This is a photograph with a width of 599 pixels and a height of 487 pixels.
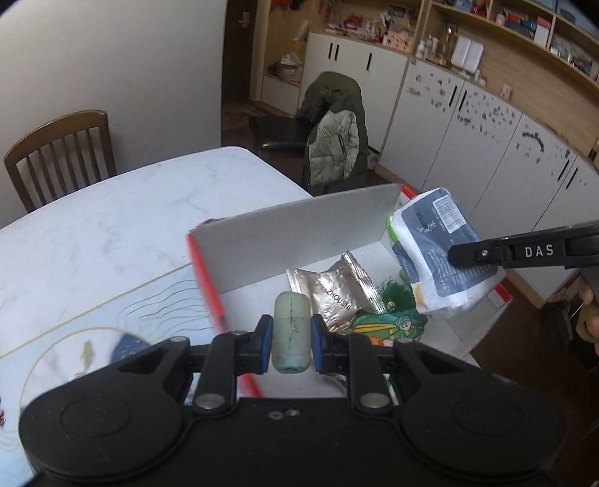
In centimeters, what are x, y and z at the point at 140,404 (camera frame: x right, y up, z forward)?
(-3.7, -3.5, 5.2)

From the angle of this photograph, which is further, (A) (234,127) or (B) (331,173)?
(A) (234,127)

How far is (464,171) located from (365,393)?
184.7 centimetres

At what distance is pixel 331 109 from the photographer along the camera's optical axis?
1.17 meters

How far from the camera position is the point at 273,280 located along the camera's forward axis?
0.35 m

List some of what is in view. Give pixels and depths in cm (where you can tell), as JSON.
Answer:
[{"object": "red-and-white cardboard box", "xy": [292, 232], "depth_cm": 31.3}, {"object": "white marble table", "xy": [112, 225], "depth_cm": 37.5}, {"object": "green printed packet", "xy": [389, 326], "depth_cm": 27.1}, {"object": "wooden chair", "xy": [60, 150]}, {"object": "tissue pack", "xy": [438, 247], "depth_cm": 21.9}, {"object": "silver foil packet", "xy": [337, 292], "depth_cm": 30.9}]

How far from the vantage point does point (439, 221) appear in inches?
8.65

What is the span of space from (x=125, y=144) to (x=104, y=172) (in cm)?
17.2

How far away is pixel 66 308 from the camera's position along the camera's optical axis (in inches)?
10.59

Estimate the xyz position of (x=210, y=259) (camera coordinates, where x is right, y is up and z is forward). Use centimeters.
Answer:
(-8.6, -0.4, 27.6)

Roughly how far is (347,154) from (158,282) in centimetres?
116.5

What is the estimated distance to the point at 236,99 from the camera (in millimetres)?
2701

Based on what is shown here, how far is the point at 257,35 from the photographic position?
220.9 centimetres

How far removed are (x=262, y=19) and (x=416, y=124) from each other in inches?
76.42

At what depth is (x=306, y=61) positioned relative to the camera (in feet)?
6.64

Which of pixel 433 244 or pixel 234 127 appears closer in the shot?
pixel 433 244

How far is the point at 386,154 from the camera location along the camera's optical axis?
1899 millimetres

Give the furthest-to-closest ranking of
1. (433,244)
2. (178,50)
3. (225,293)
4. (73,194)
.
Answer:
(178,50), (73,194), (225,293), (433,244)
